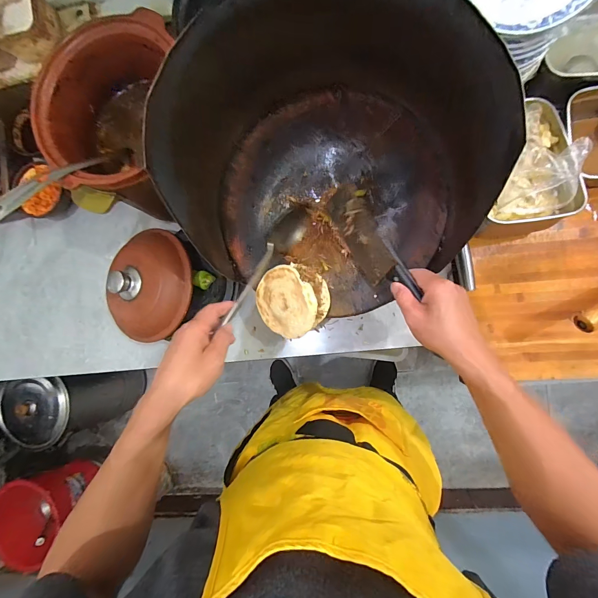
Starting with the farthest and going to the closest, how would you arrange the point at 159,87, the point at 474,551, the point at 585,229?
1. the point at 474,551
2. the point at 585,229
3. the point at 159,87

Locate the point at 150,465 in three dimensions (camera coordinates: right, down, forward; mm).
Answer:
(-156, 176, 339)

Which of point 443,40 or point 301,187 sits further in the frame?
point 301,187

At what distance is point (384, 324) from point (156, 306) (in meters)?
0.40

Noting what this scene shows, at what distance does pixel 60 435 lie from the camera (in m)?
1.07

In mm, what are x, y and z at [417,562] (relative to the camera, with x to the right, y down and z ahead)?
(83, 185, 225)

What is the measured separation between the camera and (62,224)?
2.144 ft

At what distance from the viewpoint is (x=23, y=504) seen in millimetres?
1131

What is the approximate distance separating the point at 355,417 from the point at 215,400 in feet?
3.19

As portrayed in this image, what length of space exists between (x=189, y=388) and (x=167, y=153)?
270 mm

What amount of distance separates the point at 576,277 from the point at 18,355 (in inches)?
40.85

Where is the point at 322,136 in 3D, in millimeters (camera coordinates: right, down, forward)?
(37, -260, 513)

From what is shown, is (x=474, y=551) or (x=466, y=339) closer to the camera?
(x=466, y=339)

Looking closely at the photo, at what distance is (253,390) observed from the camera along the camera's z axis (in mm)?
1381

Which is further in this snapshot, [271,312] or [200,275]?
[200,275]

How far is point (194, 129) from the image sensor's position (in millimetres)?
417

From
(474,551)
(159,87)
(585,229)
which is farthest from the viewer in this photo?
(474,551)

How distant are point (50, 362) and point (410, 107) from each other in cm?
79.6

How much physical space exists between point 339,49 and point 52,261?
2.229ft

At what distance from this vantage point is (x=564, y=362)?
0.52m

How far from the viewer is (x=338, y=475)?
0.33 meters

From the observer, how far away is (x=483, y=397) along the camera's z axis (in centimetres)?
35.0

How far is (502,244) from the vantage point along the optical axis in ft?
1.76
